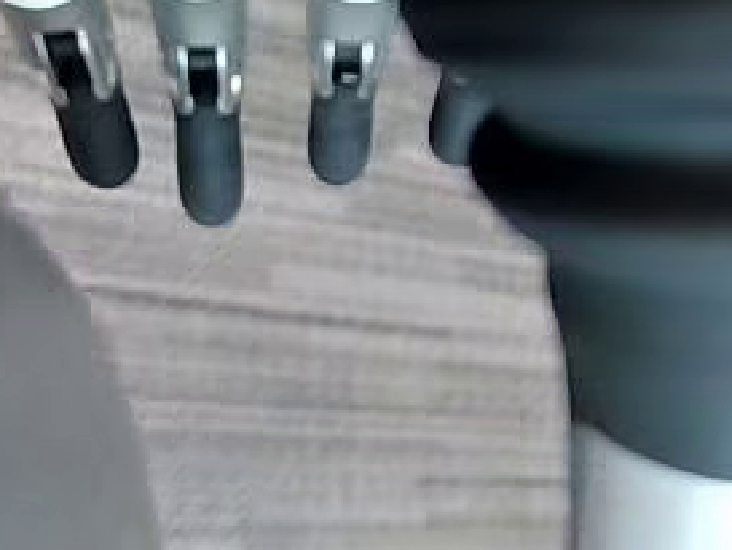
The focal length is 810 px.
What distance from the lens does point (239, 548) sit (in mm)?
630

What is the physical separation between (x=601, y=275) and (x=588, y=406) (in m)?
0.026

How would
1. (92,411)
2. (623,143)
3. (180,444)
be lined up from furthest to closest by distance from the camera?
(180,444), (92,411), (623,143)

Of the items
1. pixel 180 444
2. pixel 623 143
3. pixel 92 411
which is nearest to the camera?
pixel 623 143

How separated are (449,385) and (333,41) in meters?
0.663

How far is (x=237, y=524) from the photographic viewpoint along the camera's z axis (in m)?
0.633

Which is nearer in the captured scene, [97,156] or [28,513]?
[28,513]

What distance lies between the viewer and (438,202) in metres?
0.812

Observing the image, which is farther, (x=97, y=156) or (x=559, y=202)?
(x=97, y=156)

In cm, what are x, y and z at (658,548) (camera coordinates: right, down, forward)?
(3.9, 3.7, 11.0)

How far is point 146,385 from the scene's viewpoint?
0.615 meters

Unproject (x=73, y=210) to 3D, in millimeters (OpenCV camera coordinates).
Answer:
(-223, -50, 614)

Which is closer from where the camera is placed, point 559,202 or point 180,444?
point 559,202

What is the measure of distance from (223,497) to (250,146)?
0.299 meters

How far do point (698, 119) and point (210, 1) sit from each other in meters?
0.081

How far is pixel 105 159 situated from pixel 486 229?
0.707 meters

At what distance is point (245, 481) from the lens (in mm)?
644

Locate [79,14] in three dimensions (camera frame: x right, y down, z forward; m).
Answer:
(-0.043, -0.039, 0.122)

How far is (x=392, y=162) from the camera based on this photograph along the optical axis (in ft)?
2.601

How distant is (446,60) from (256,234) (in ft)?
2.034

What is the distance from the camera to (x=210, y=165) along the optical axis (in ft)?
0.496

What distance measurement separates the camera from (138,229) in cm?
63.9

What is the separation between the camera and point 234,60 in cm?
14.2
